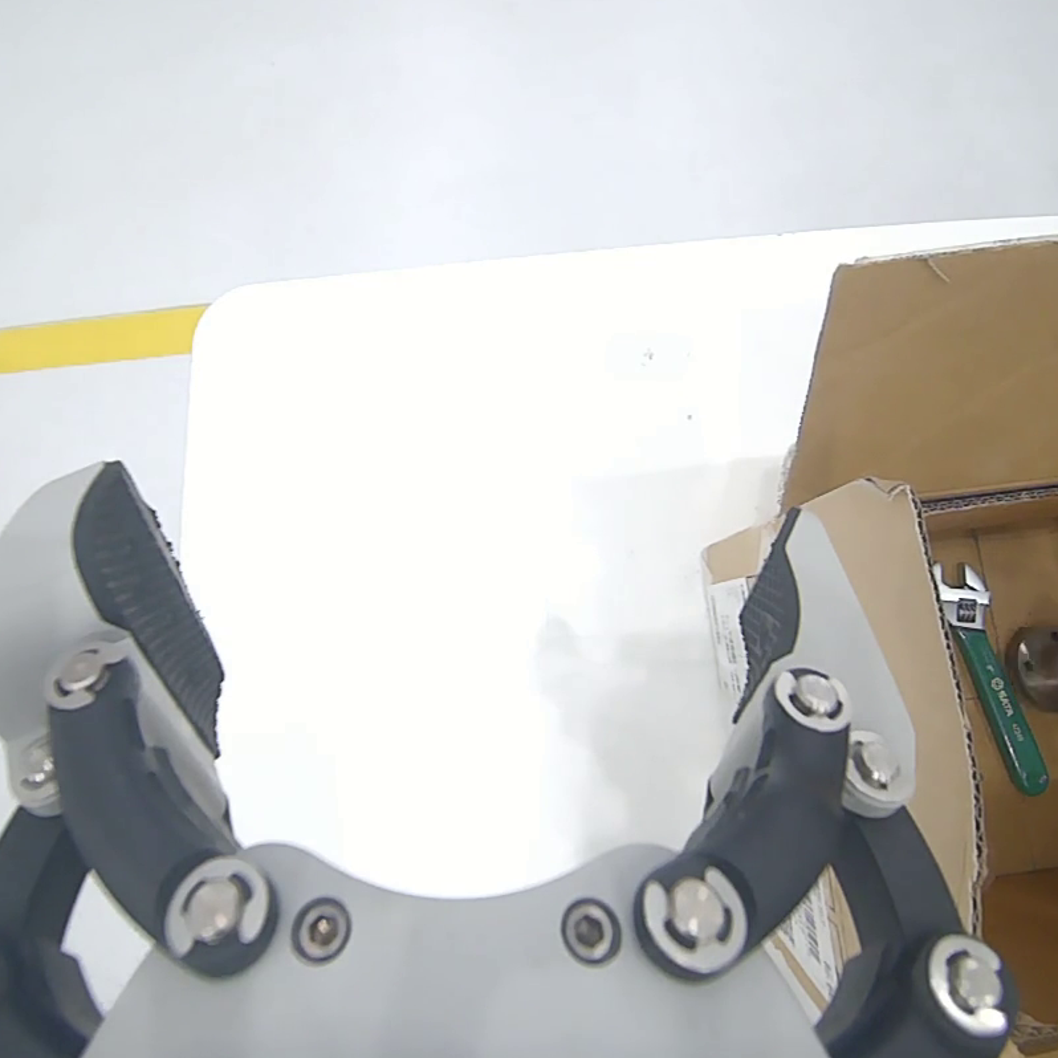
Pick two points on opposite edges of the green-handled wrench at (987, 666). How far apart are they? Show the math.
Physical size ≈ 13.6 cm
Edge pixels: (960, 586), (1030, 795)
Size in pixels = sqrt((1030 - 960)^2 + (795 - 586)^2) = 220 px
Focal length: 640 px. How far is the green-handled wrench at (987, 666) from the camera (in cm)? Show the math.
Depth = focal length * physical size / size in pixels = 640 * 13.6 / 220 = 39.6 cm
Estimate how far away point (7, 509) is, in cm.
123.7
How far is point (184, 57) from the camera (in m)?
1.377
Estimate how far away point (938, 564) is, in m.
0.412
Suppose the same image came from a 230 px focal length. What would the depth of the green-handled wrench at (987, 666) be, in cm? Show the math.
Depth = focal length * physical size / size in pixels = 230 * 13.6 / 220 = 14.2 cm
